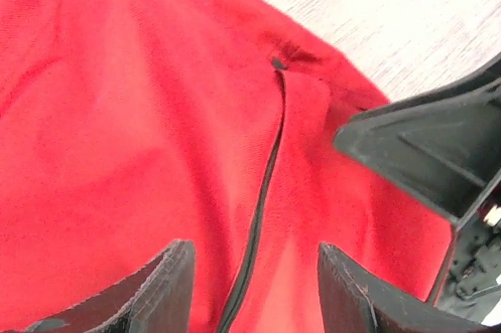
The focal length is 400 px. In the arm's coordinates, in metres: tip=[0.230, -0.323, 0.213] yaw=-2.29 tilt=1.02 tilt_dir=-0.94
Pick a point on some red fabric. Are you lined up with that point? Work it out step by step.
Red fabric: pixel (116, 102)
Spot straight below the gripper: (203, 248)
Error right in the image: about -0.053 m
Error up in the image: about 0.084 m
Image right, in the arm's axes = (cos(yaw), sin(yaw)) = (cos(-2.29), sin(-2.29)) = (-0.659, -0.752)
Image up, in the arm's axes = (-sin(yaw), cos(yaw)) = (0.752, -0.659)
Move = error right * image right + error up * image up = -0.053 * (-0.659, -0.752) + 0.084 * (0.752, -0.659) = (0.098, -0.016) m
New position = tip + move = (0.230, -0.323) + (0.098, -0.016) = (0.328, -0.339) m
Length of the move = sqrt(0.098^2 + (-0.016)^2) = 0.099 m
Lined up (within 0.02 m)? 0.099 >= 0.02, so no
